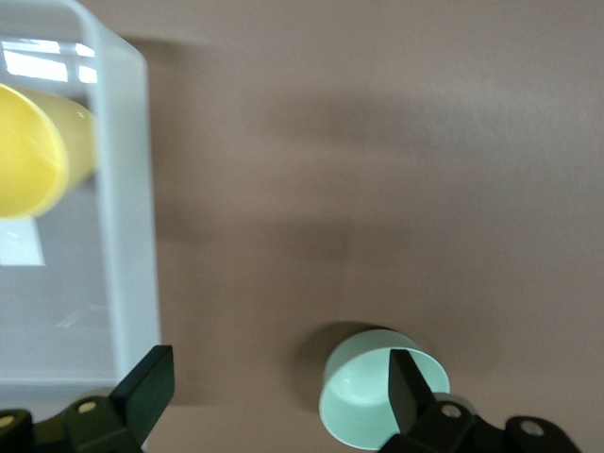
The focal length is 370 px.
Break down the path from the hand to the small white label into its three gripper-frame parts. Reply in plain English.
The displacement from the fingertips to the small white label in the end-effector frame is 22.3 centimeters left, 4.4 centimeters up and 13.7 centimeters forward.
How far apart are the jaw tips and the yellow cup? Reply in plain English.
From the end effector fingertips to the yellow cup it is 24.6 centimeters.
